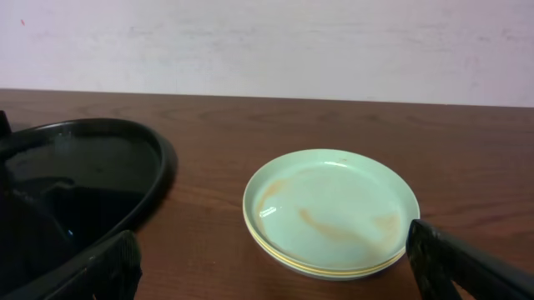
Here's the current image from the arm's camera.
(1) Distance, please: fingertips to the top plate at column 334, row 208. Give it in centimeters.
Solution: 23.3 centimeters
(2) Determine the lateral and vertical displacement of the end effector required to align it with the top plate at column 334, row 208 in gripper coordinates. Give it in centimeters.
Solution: right: 7.9 centimeters, down: 12.0 centimeters
